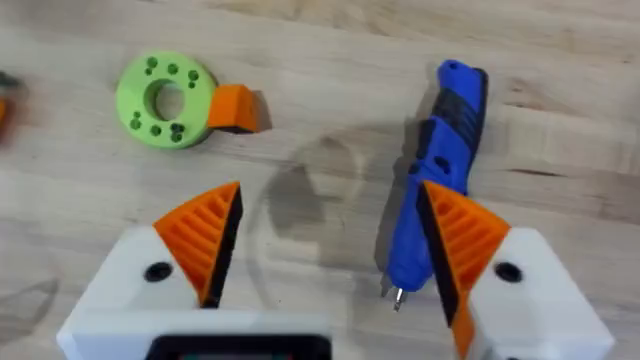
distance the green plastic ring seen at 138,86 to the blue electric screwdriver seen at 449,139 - 27.3 cm
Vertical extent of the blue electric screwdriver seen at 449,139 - 4.4 cm
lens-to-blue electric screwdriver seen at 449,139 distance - 30.6 cm
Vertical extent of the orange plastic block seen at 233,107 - 6.7 cm
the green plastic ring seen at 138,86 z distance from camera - 32.3 cm
